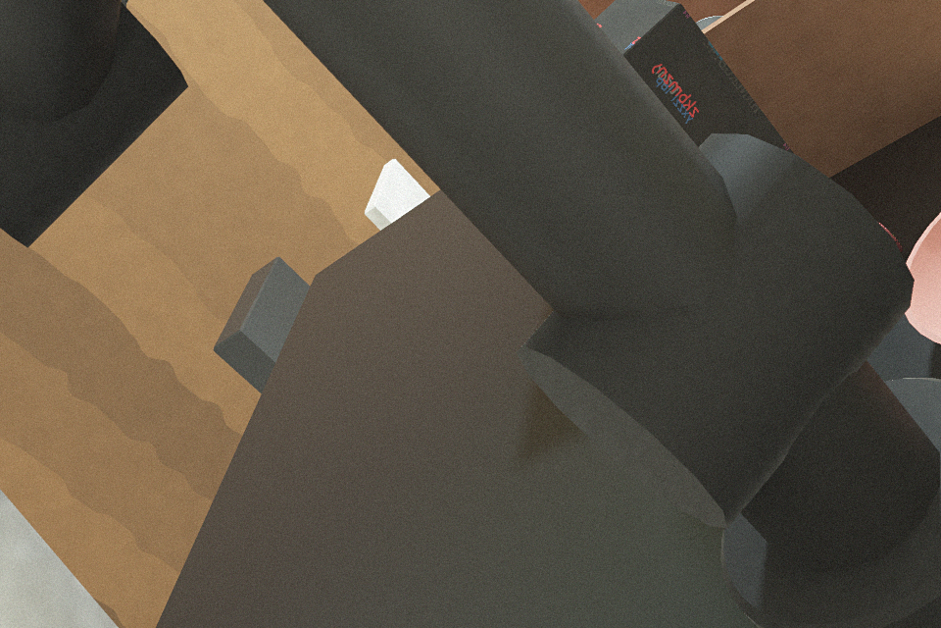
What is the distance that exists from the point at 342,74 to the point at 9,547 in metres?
0.215

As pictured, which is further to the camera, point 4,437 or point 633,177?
point 4,437

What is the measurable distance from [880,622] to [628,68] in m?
0.210

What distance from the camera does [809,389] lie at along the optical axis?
383mm

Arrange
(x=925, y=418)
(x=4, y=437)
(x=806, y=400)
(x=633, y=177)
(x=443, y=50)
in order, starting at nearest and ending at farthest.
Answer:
1. (x=443, y=50)
2. (x=633, y=177)
3. (x=806, y=400)
4. (x=925, y=418)
5. (x=4, y=437)

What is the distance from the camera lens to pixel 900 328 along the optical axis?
1.835 ft

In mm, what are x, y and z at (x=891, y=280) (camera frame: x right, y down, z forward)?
(140, -11, 388)

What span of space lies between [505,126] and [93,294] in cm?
279.0

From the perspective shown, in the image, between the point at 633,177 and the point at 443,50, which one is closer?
the point at 443,50

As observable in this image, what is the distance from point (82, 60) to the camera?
1.517ft

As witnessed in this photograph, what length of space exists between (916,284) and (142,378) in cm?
272.8

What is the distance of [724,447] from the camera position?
369 millimetres

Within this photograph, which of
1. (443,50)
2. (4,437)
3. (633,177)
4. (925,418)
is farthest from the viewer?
(4,437)

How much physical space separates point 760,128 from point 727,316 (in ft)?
0.803

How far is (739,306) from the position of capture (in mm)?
371

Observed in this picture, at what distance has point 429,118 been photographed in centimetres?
34.8

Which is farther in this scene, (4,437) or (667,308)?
(4,437)

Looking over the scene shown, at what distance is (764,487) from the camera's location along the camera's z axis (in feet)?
1.350

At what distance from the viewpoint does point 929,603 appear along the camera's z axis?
0.400 metres

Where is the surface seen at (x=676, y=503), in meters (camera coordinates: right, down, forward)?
(0.076, 0.070, 0.431)

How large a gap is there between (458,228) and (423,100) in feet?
2.424

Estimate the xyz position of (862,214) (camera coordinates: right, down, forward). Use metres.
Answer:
(0.127, -0.032, 0.380)

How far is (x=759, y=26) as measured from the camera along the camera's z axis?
2.135 feet
